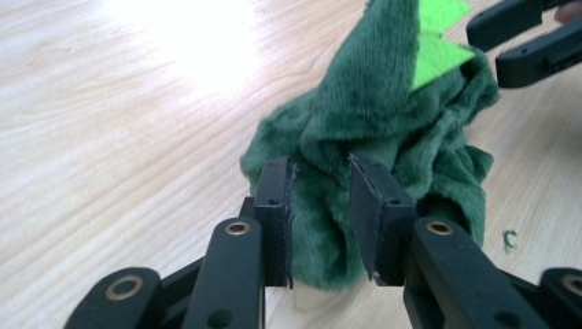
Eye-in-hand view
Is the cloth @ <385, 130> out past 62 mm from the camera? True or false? true
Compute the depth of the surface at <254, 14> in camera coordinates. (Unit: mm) 305
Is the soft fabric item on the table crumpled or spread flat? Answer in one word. Crumpled
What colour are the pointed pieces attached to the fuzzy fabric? The pointed pieces are bright lime green.
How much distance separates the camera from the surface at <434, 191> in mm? 155
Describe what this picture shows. Black gripper jaws are positioned around a crumpled dark green fuzzy fabric item with bright green pointed pieces, on a light wood-grain surface.
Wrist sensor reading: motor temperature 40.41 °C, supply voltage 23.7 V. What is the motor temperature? The motor temperature is 40.41 °C.
